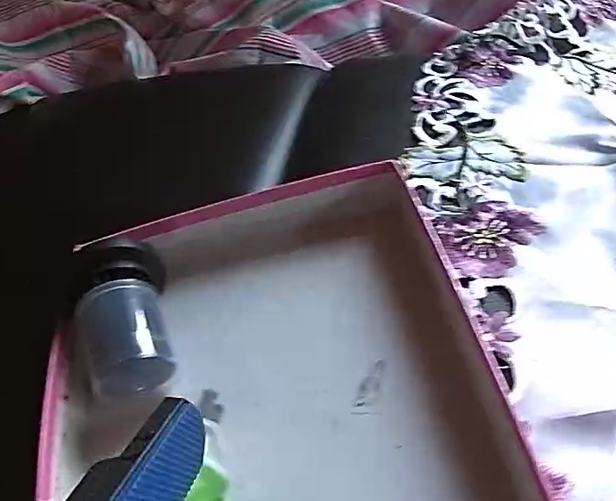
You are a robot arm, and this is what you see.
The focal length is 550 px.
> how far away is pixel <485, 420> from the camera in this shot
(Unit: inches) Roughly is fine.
8 inches
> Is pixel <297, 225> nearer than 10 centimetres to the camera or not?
no
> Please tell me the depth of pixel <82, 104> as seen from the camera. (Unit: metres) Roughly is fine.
0.50 metres
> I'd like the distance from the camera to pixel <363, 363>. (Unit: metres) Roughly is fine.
0.23 metres
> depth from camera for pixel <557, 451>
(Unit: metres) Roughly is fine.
0.19 metres
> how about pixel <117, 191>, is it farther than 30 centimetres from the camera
yes
